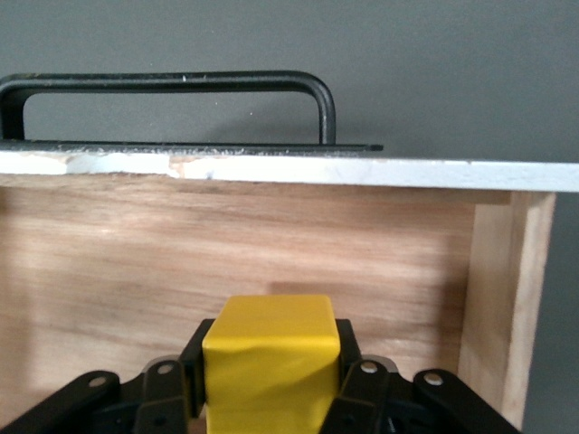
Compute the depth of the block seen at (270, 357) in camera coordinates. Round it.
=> 13 centimetres.
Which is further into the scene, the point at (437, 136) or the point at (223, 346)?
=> The point at (437, 136).
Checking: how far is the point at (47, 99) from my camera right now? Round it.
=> 31 centimetres.
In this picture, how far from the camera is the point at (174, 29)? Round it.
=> 28 centimetres.
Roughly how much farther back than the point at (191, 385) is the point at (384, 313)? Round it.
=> 9 centimetres.
